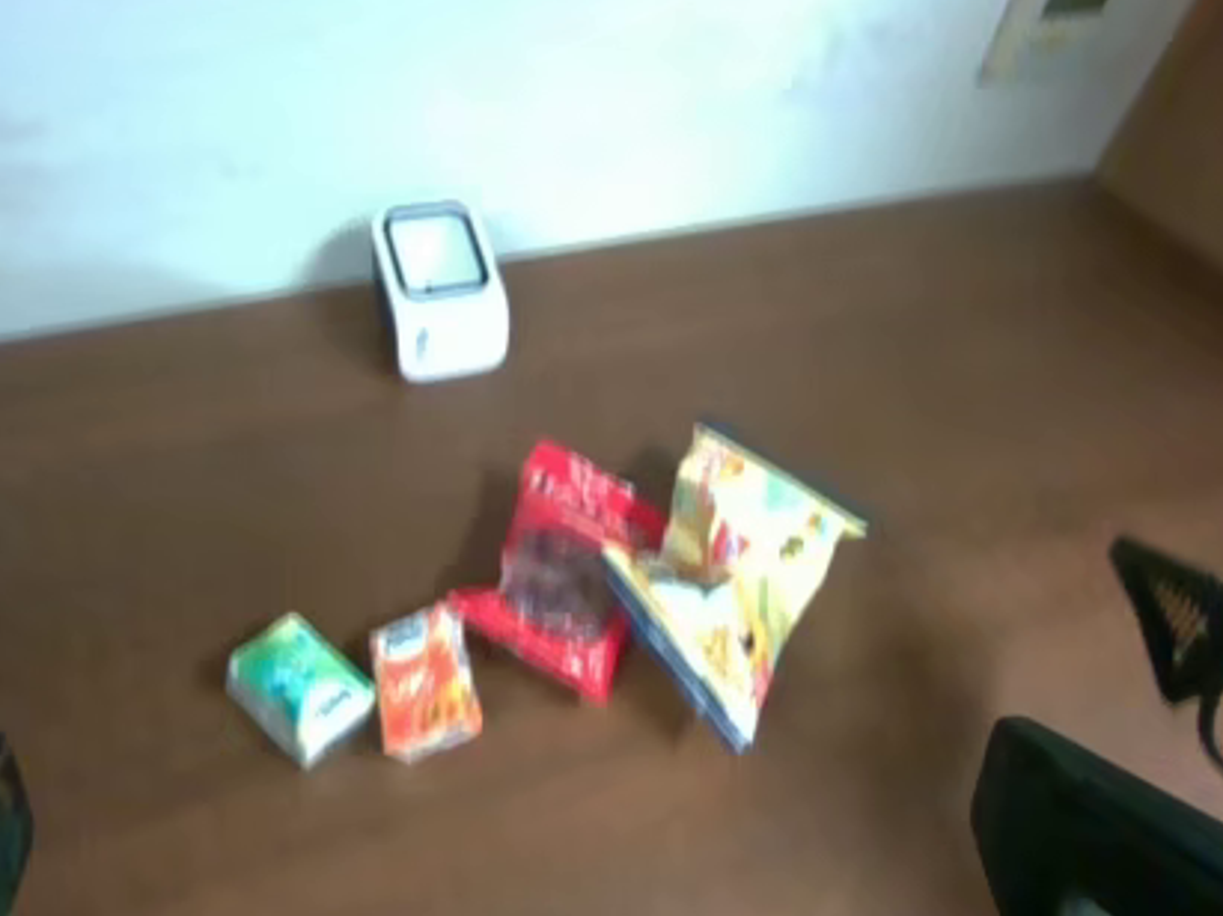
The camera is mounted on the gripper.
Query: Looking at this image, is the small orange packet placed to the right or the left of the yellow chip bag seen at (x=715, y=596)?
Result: left
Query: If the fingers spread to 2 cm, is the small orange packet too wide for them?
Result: yes
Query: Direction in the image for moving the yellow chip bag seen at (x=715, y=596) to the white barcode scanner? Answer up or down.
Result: up
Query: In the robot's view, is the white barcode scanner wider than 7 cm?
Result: yes
